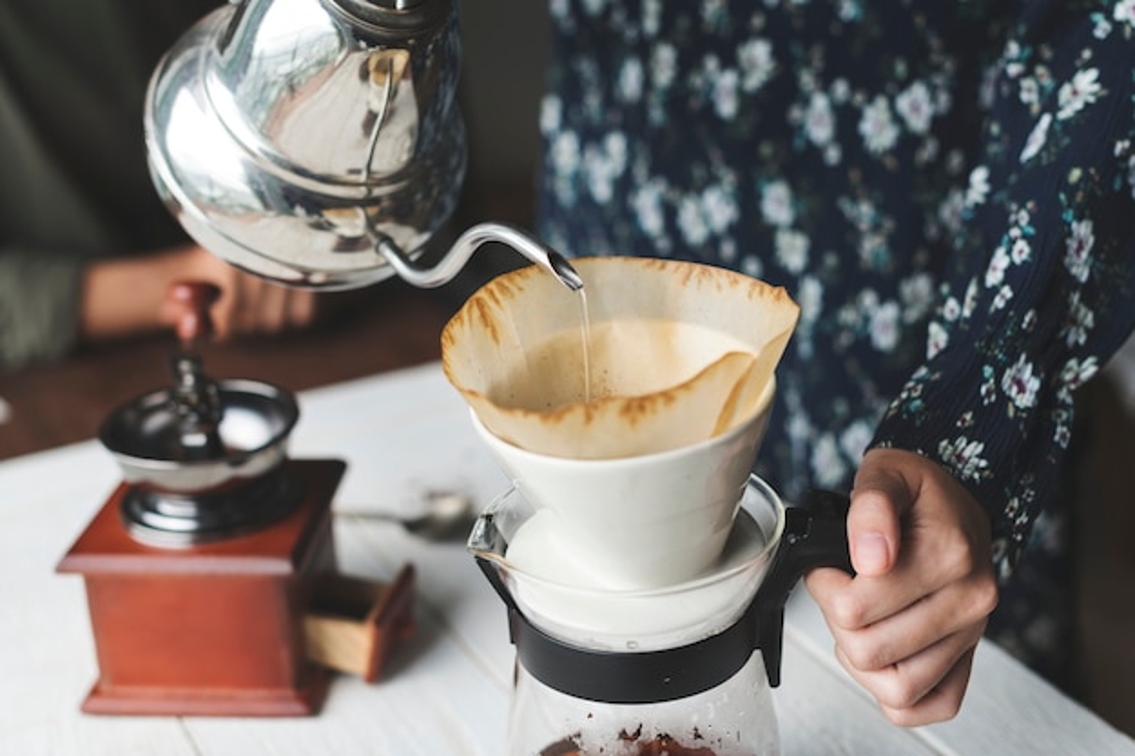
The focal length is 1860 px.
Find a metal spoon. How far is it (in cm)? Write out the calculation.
Location: (432, 517)
Edge pixels: (336, 513), (475, 515)
Apparent span = √((475 - 336)² + (515 - 513)²) = 139 px
Actual span ≈ 7.1 cm
Depth = focal length × actual span / apparent span = 1860 × 7.1 / 139 = 95.0 cm
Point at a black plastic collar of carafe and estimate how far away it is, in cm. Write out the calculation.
Location: (708, 653)
Edge pixels: (548, 686), (849, 555)
Apparent span = √((849 - 548)² + (686 - 555)²) = 328 px
Actual span ≈ 11.6 cm
Depth = focal length × actual span / apparent span = 1860 × 11.6 / 328 = 65.8 cm
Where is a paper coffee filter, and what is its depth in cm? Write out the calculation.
Location: (630, 356)
Edge pixels: (445, 367), (785, 341)
Apparent span = √((785 - 445)² + (367 - 341)²) = 341 px
Actual span ≈ 12.1 cm
Depth = focal length × actual span / apparent span = 1860 × 12.1 / 341 = 66.0 cm
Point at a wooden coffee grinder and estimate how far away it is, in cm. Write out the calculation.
Location: (222, 555)
Edge pixels: (171, 290), (261, 715)
Apparent span = √((261 - 171)² + (715 - 290)²) = 434 px
Actual span ≈ 19.1 cm
Depth = focal length × actual span / apparent span = 1860 × 19.1 / 434 = 81.9 cm
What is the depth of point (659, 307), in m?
0.671
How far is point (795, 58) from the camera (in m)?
1.015
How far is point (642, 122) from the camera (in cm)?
112.9
